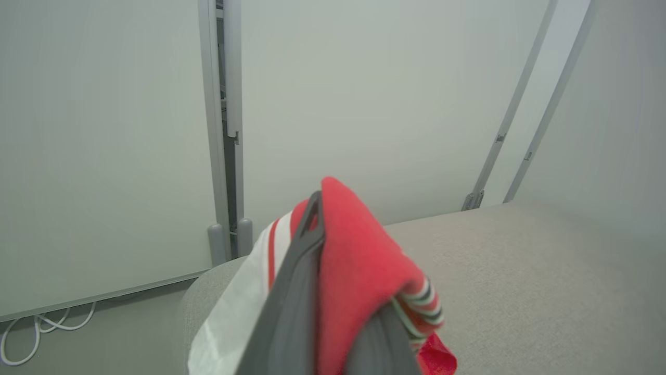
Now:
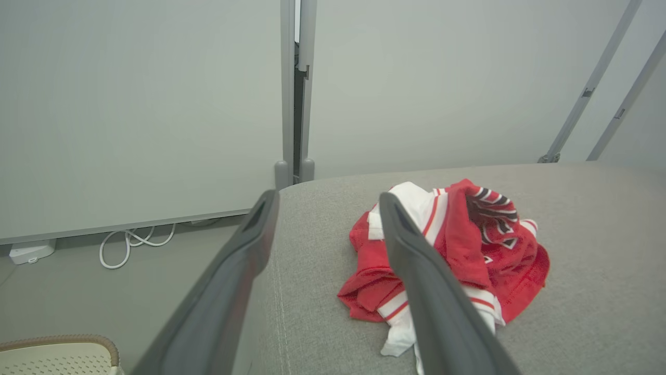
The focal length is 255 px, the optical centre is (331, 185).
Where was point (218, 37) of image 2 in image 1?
[134, 110]
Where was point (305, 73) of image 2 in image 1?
[234, 138]
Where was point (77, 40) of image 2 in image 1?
out of view
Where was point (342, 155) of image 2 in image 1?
[280, 212]
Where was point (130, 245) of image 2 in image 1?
[40, 331]
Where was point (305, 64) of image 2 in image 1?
[234, 131]
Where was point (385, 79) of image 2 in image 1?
[317, 140]
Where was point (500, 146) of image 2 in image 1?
[432, 189]
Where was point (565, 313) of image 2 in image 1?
out of view
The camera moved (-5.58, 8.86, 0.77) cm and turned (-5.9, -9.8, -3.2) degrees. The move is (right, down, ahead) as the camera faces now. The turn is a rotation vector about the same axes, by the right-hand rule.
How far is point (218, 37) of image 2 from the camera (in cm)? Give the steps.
In image 1: (134, 110)
Lens distortion: small
With the camera's turn undone = (134, 110) rotated by (5.9, 9.8, 3.2) degrees = (195, 81)
Disparity in y = 81 - 37 = 44 px
Pixels from centre = 81 - 185 = -104 px
Depth = (focal length * move down - pixels from centre * move ahead) / disparity = (255 * 8.86 - (-104) * 0.77) / 44 = (2259.3 - (-80.08)) / 44 = 2339.38 / 44 = 53.2 cm
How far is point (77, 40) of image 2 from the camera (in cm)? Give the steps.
In image 1: out of view, so can't triangulate
Estimated depth: about 45.5 cm
